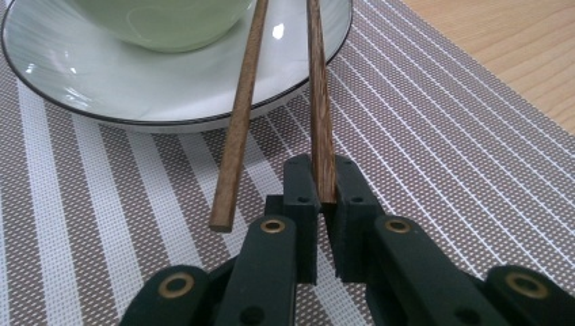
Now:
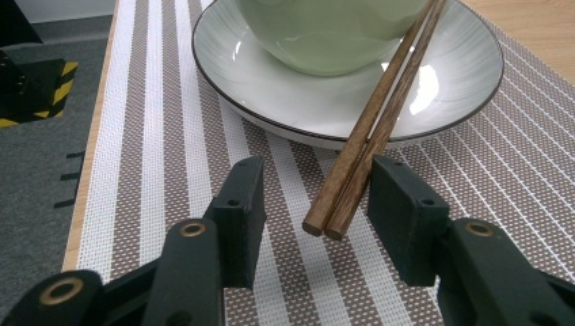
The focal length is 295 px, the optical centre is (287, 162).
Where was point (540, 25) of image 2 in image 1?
out of view
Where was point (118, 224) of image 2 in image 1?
out of view
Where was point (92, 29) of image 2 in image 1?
out of view
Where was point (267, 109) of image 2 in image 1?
[119, 101]
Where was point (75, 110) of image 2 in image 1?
out of view
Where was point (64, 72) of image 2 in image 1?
out of view
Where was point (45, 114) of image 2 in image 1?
out of view
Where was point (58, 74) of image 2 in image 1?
out of view
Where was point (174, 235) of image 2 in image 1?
on the gripper
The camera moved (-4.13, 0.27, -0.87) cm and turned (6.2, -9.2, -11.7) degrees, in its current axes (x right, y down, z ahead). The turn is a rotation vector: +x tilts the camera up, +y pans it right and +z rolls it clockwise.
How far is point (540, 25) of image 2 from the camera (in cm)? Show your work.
In image 1: out of view, so can't triangulate
Estimated depth ~ 24.3 cm
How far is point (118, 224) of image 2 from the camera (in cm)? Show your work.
In image 1: out of view, so can't triangulate
Estimated depth ~ 13.4 cm
